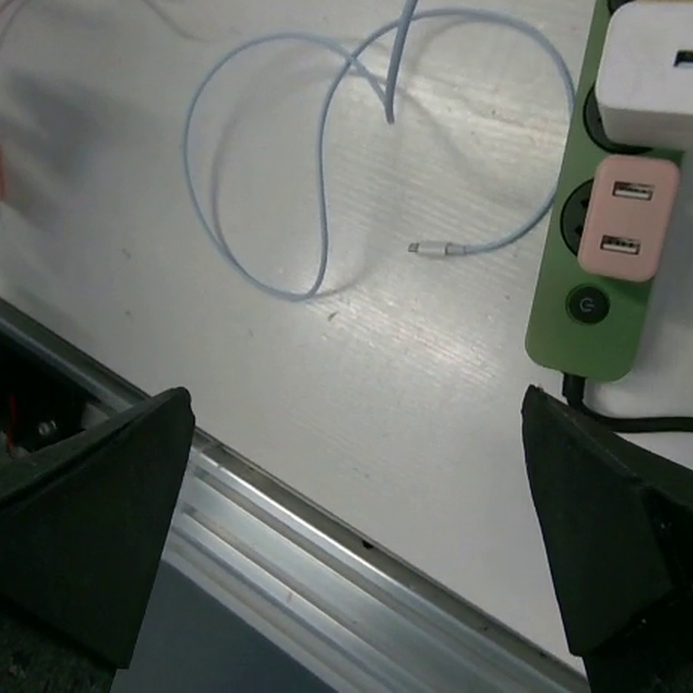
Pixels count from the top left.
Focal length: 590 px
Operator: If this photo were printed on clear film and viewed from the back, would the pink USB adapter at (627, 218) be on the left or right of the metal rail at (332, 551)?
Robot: left
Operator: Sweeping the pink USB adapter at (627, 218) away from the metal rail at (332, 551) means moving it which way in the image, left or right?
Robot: right
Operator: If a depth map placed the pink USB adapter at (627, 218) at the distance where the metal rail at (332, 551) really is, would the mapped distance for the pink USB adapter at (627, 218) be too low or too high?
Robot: too high
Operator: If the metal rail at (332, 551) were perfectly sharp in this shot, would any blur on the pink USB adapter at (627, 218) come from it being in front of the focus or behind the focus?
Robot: in front of the focus
